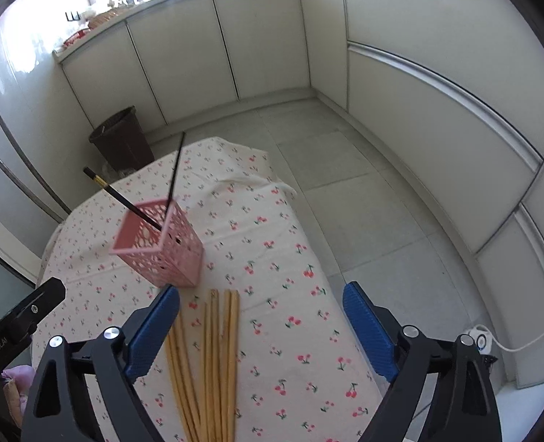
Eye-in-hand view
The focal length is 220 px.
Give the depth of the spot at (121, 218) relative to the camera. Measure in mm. 371
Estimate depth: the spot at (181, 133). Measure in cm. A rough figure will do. 111
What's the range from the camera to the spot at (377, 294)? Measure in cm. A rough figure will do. 48
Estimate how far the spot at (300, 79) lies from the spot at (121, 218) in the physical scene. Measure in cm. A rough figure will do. 111
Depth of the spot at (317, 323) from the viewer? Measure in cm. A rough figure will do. 23
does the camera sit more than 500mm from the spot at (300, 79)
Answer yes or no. Yes.
